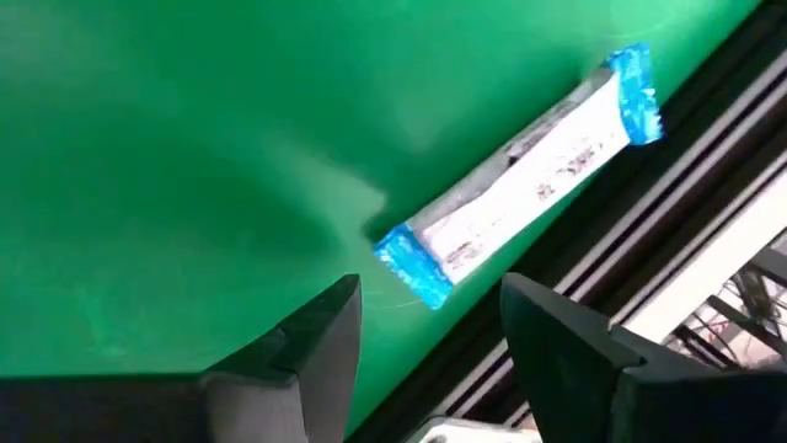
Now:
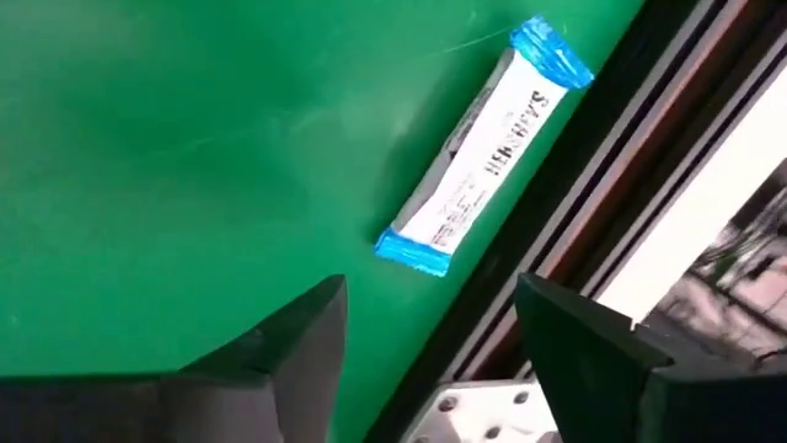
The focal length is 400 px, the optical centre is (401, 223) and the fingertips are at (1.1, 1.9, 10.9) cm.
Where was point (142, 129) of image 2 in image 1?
out of view
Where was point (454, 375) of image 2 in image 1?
[447, 411]
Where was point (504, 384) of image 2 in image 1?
[495, 428]
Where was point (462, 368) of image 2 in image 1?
[457, 405]
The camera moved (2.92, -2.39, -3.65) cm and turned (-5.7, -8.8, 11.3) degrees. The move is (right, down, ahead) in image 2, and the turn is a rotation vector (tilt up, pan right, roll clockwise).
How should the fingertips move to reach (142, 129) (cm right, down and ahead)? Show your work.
Same point in image 1: out of view, so can't triangulate
Estimated depth ~ 10.3 cm
Right of the camera = (x - centre x) * depth / focal length = (142 - 401) * 10.3 / 400 = -6.7 cm
Down from the camera = (y - centre y) * depth / focal length = (129 - 223) * 10.3 / 400 = -2.4 cm
Offset = (right, down, depth) - fingertips = (-6.7, -2.4, 10.3) - (1.1, 1.9, 10.9) = (-7.8, -4.3, -0.6) cm
Between the fingers? no
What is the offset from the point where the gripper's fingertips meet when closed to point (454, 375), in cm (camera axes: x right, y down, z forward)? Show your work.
Same point in image 1: (447, 411)
Lens distortion: small
Without the rotation = (447, 411) rotated by (5.7, 8.8, -11.3) degrees = (540, 352)
Shift in x = 540 - 454 = 86 px
Pixels from centre = 540 - 401 = 139 px
Depth = (focal length * move right - pixels from centre * move ahead) / shift = (400 * 2.92 - 139 * (-3.65)) / 86 = (1168 - (-507.35)) / 86 = 1675.35 / 86 = 19.5 cm
Right of the camera = (x - centre x) * depth / focal length = (454 - 401) * 19.5 / 400 = 2.6 cm
Down from the camera = (y - centre y) * depth / focal length = (375 - 223) * 19.5 / 400 = 7.4 cm
Offset = (right, down, depth) - fingertips = (2.6, 7.4, 19.5) - (1.1, 1.9, 10.9) = (1.5, 5.5, 8.6) cm
Between the fingers? no
